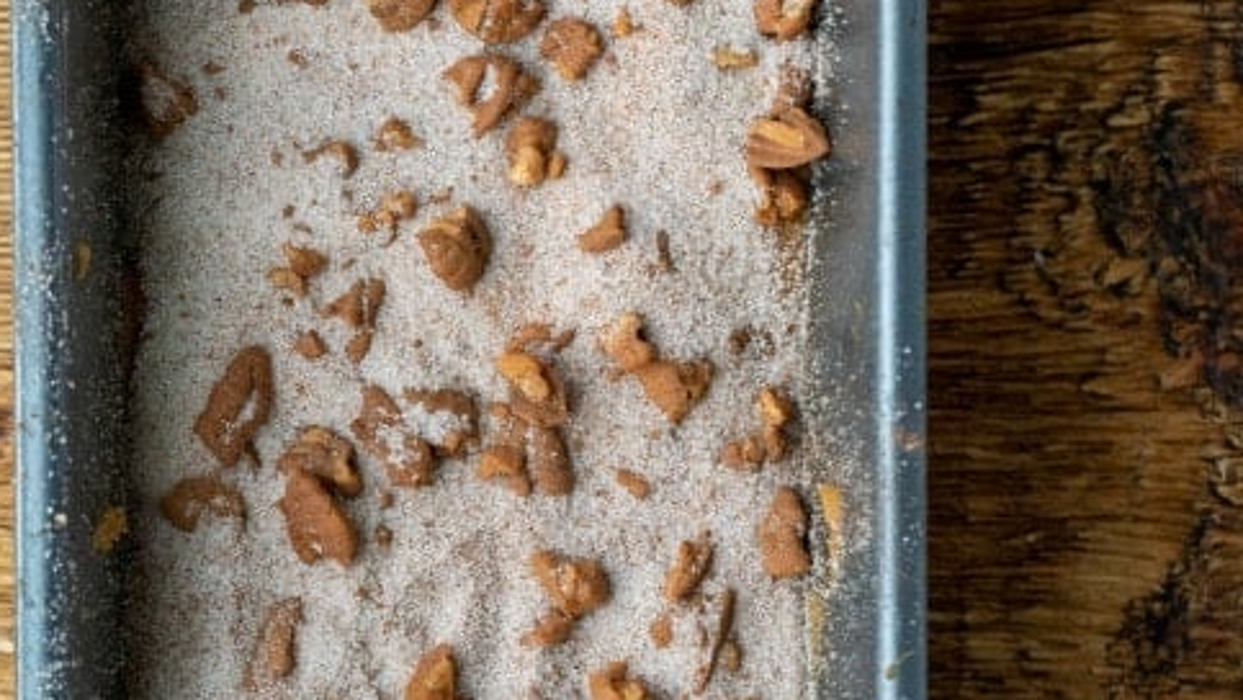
- Depth to the surface at (1197,320), please.
- About 42.7 centimeters
- How far into the scene is the chopped walnut at (238,405), counting from the camera?
- About 40.6 centimeters
- Please tell me the depth of the surface at (405,284) as seen from the camera.
- About 40.7 centimeters
- please estimate depth for the surface at (1033,467)
- About 42.6 centimeters
- Depth reading at the surface at (1195,55)?
- About 42.7 centimeters
